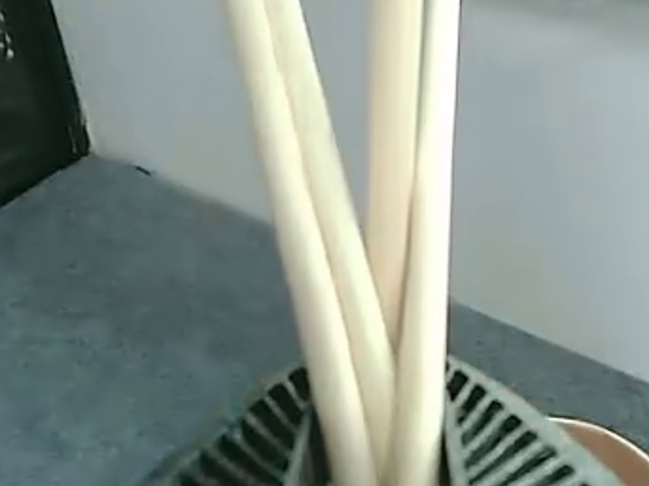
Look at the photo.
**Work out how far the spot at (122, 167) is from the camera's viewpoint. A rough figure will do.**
around 0.74 meters

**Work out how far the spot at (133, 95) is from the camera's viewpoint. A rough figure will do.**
around 0.72 meters

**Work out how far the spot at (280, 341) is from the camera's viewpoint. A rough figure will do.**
around 0.56 meters

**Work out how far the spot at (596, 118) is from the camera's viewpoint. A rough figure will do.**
around 0.44 meters

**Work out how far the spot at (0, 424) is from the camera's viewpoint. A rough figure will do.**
around 0.53 meters

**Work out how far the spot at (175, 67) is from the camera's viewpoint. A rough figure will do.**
around 0.66 meters

